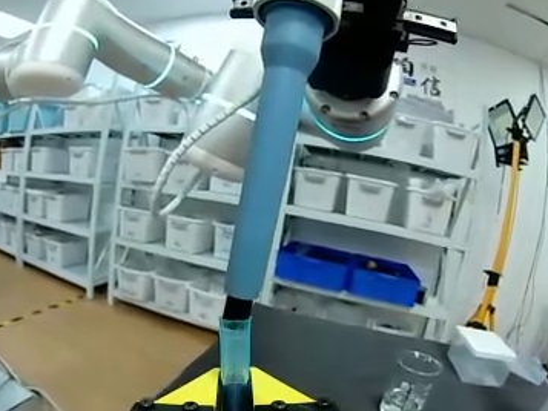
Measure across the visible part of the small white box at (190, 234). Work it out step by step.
Actual span: about 31.3 cm
Edges: (166, 234), (212, 234)
Apparent span = 212 - 166 = 46 px
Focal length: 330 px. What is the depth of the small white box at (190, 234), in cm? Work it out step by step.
Depth = focal length * actual span / apparent span = 330 * 31.3 / 46 = 224.5 cm
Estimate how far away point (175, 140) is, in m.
2.543
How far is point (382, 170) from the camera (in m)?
2.002
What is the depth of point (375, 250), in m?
2.210
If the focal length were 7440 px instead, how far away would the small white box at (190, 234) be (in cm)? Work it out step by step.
Depth = focal length * actual span / apparent span = 7440 * 31.3 / 46 = 5062.4 cm
